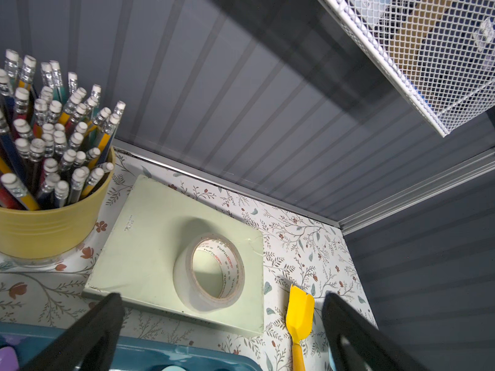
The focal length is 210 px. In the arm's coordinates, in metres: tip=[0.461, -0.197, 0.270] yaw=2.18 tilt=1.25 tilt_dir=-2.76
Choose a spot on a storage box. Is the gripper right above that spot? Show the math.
Storage box: pixel (166, 351)
Spot straight below the gripper: (108, 348)
Offset right in the picture ~ 0.047 m
Offset up in the picture ~ -0.006 m
Picture right, in the arm's axes = (cos(yaw), sin(yaw)) = (cos(2.18), sin(2.18)) = (-0.572, 0.820)
Picture up, in the arm's axes = (-sin(yaw), cos(yaw)) = (-0.820, -0.572)
Move = offset right * picture right + offset up * picture up = 0.047 * (-0.572, 0.820) + (-0.006) * (-0.820, -0.572) = (-0.022, 0.042) m
Target = tip + move = (0.461, -0.197) + (-0.022, 0.042) = (0.439, -0.155) m
Length of the move = sqrt((-0.022)**2 + 0.042**2) = 0.047 m
Lined up (within 0.02 m)? 0.047 >= 0.02, so no
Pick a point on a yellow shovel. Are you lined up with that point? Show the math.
Yellow shovel: pixel (298, 314)
Spot straight below the gripper: (108, 348)
Offset right in the picture ~ 0.337 m
Offset up in the picture ~ 0.061 m
Picture right, in the arm's axes = (cos(yaw), sin(yaw)) = (cos(2.18), sin(2.18)) = (-0.572, 0.820)
Picture up, in the arm's axes = (-sin(yaw), cos(yaw)) = (-0.820, -0.572)
Move = offset right * picture right + offset up * picture up = 0.337 * (-0.572, 0.820) + 0.061 * (-0.820, -0.572) = (-0.243, 0.241) m
Target = tip + move = (0.461, -0.197) + (-0.243, 0.241) = (0.218, 0.044) m
Length of the move = sqrt((-0.243)**2 + 0.241**2) = 0.342 m
Lined up (within 0.02 m)? 0.342 >= 0.02, so no
